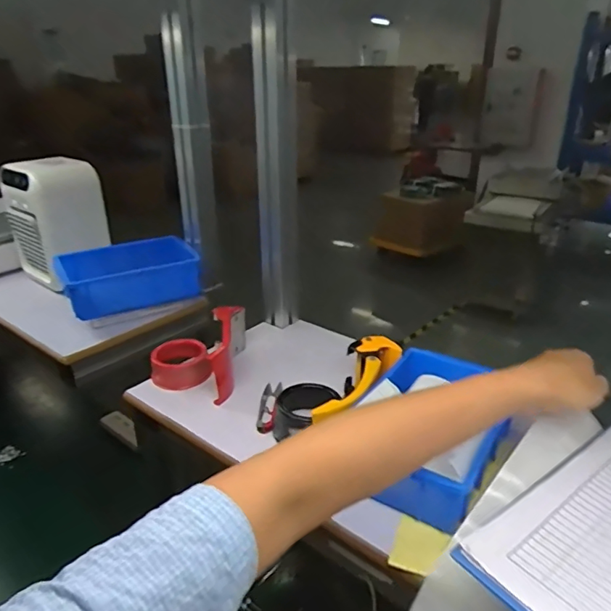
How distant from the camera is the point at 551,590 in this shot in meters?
0.33

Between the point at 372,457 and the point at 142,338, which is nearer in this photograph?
the point at 372,457

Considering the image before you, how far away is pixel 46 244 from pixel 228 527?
801 mm

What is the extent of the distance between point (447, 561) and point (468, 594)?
0.087 ft

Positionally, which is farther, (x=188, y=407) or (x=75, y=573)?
(x=188, y=407)

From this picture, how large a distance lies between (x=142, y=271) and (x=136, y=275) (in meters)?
0.01

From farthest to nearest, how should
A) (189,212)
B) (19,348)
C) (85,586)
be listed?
(19,348), (189,212), (85,586)

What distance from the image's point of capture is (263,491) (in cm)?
34.7

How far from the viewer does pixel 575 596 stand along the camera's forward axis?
0.33 metres

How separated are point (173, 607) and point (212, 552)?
0.03 meters

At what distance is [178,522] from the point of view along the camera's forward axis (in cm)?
31.1

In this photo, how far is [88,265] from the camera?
0.76 m

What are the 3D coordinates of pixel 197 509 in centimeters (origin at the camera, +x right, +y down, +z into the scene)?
(-6.7, 12.5, 31.9)

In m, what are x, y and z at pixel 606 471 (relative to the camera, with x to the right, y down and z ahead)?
(0.246, 0.135, 0.424)

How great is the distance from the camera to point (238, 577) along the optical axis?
312 millimetres

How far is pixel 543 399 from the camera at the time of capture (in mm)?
411

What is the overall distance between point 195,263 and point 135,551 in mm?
539

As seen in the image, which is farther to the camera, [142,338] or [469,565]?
[142,338]

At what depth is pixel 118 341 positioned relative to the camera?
0.75 meters

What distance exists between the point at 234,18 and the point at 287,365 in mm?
598

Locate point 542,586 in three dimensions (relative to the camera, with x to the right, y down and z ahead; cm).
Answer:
(15.2, 18.0, 33.3)

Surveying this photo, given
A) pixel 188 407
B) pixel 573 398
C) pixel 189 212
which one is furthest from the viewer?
pixel 189 212

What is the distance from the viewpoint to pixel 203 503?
32.3 centimetres
